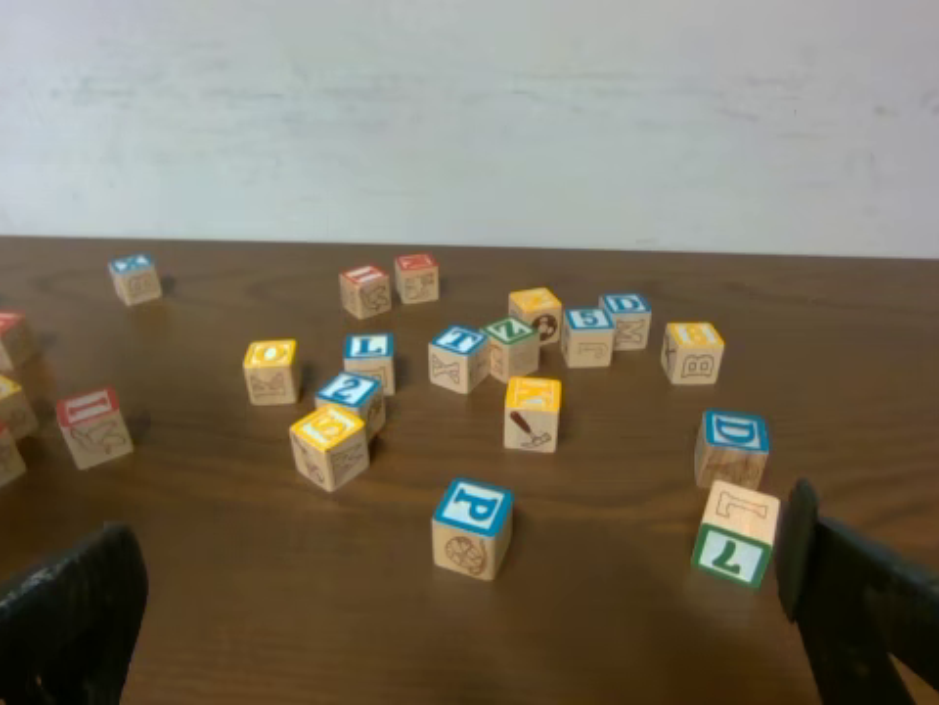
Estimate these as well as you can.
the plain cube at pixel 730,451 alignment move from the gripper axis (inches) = right: 5 and down: 4
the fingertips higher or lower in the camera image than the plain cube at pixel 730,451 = lower
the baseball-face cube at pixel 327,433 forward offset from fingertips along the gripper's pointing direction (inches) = 8
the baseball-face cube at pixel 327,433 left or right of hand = left
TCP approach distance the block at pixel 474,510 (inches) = 6
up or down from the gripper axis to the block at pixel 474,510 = down
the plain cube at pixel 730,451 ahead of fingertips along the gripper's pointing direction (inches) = 8
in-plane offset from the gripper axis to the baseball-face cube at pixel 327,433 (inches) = left: 3 and down: 4
